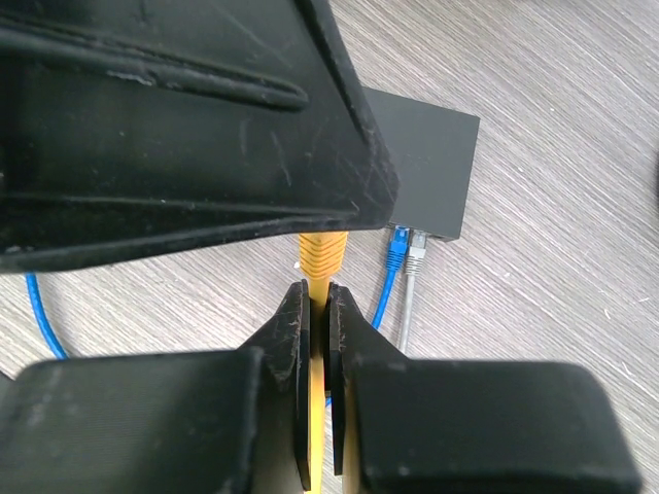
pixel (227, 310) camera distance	31cm
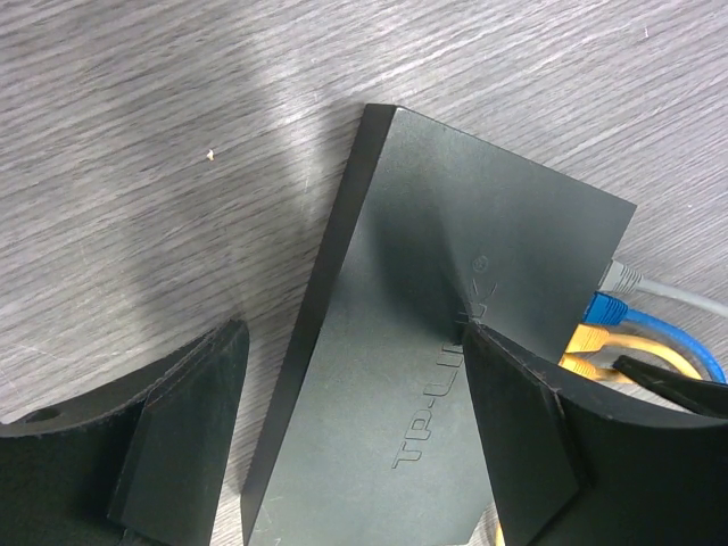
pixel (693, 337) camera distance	23cm
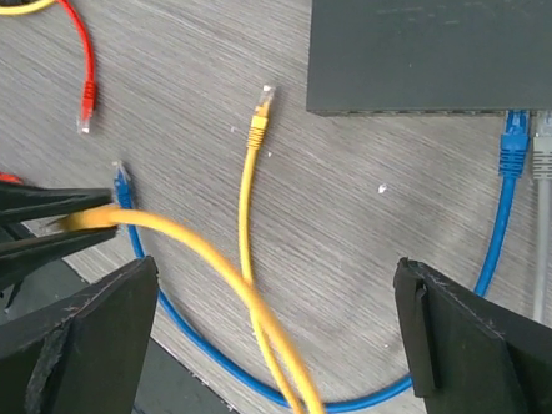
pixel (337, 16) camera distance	28cm
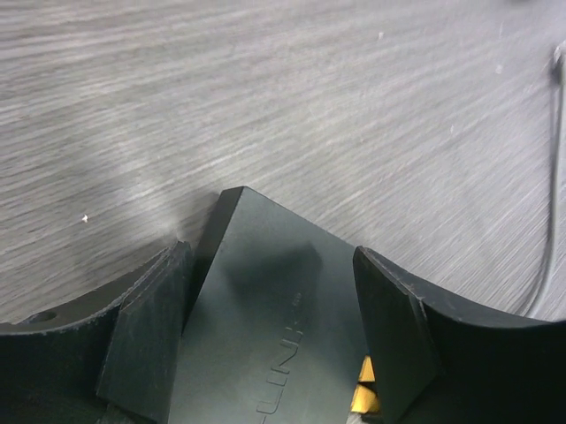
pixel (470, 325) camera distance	6cm
